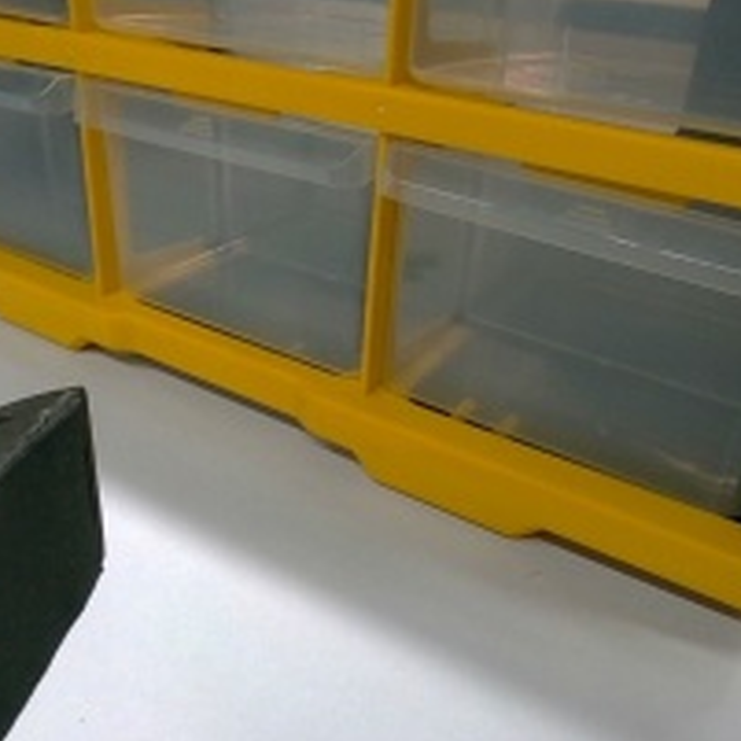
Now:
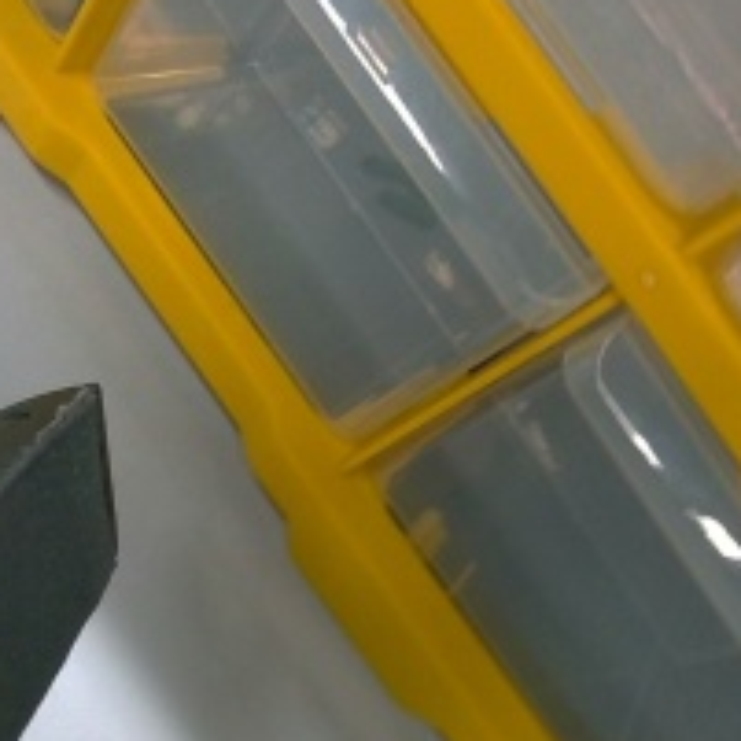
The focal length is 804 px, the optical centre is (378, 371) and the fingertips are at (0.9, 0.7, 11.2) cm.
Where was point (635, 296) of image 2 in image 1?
[382, 124]
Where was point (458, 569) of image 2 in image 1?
[499, 418]
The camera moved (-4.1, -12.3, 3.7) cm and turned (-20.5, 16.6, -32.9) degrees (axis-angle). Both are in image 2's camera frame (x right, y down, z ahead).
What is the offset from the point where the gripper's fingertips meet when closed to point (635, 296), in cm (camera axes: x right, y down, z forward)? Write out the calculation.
Same point in image 1: (382, 124)
Lens distortion: small
With the camera's turn undone = (382, 124) rotated by (20.5, -16.6, 32.9) degrees = (392, -256)
Shift in y = -256 − 296 = -552 px
Pixels from centre = -256 − 371 = -627 px
Depth = (focal length × move down − pixels from centre × move ahead) ÷ shift = (804 × (-12.3) − (-627) × 3.7) ÷ (-552) = (-9889.2 − (-2319.9)) ÷ (-552) = -7569.3 ÷ (-552) = 13.7 cm
Right of the camera = (x − centre x) × depth ÷ focal length = (635 − 378) × 13.7 ÷ 804 = 4.4 cm
Down from the camera = (y − centre y) × depth ÷ focal length = (296 − 371) × 13.7 ÷ 804 = -1.3 cm
From the fingertips = (right, down, depth) − fingertips = (4.4, -1.3, 13.7) − (0.9, 0.7, 11.2) = (3.5, -2.0, 2.5) cm
Between the fingers? no
